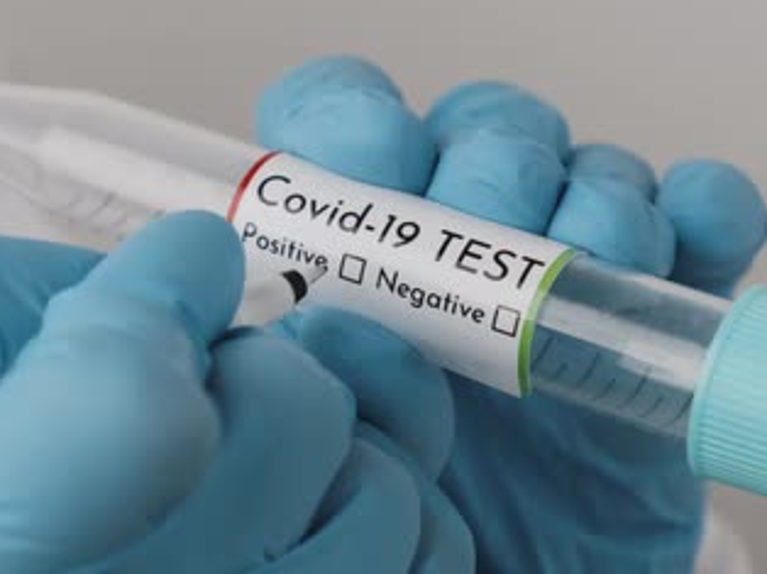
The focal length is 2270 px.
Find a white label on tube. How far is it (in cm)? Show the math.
Location: (404, 265)
Edges: (238, 189), (533, 323)
Apparent size = √((533 - 238)² + (323 - 189)²) = 324 px
Actual size ≈ 3.9 cm
Distance from the camera = focal length × actual size / apparent size = 2270 × 3.9 / 324 = 27.3 cm
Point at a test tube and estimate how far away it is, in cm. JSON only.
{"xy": [582, 321], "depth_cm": 26.8}
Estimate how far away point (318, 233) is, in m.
0.272
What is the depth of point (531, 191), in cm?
28.7
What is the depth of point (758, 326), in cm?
25.3
